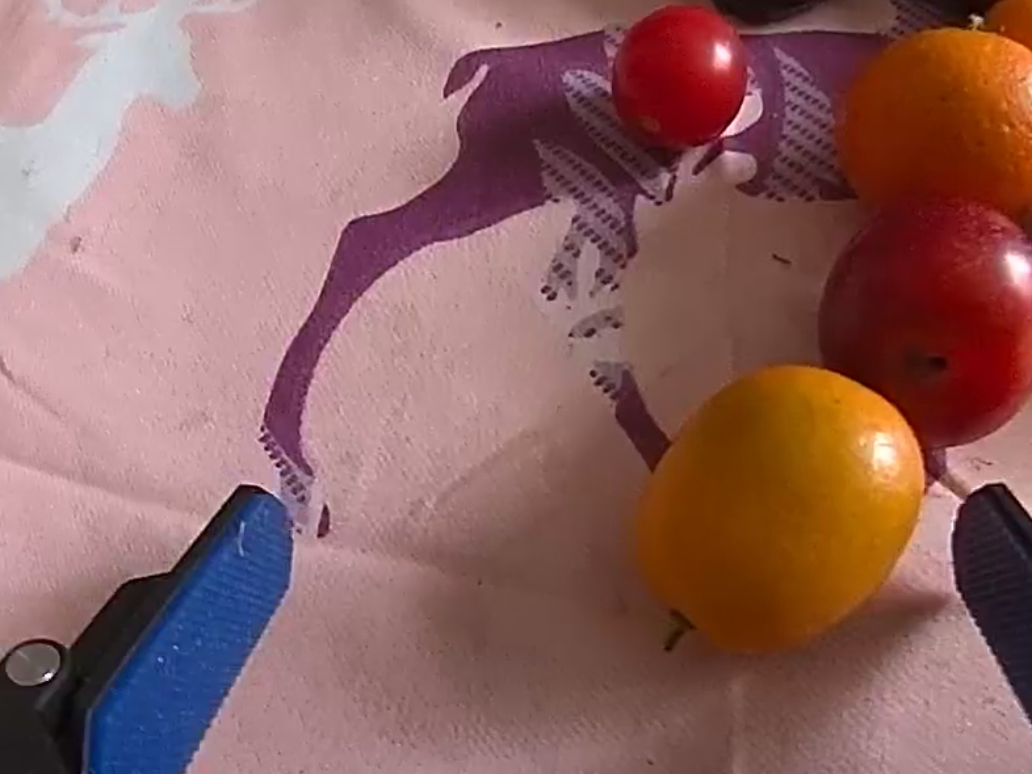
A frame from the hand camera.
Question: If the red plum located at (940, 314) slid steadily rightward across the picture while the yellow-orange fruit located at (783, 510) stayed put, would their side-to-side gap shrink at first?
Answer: no

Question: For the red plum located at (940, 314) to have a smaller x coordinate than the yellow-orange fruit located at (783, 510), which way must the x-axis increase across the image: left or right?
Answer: left

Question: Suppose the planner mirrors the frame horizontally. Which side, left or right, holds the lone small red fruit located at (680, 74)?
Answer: left

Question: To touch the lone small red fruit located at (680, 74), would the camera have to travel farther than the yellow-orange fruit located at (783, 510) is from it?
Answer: yes

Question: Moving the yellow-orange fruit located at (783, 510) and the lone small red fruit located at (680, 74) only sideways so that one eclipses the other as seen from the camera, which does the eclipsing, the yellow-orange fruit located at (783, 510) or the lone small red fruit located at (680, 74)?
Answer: the yellow-orange fruit

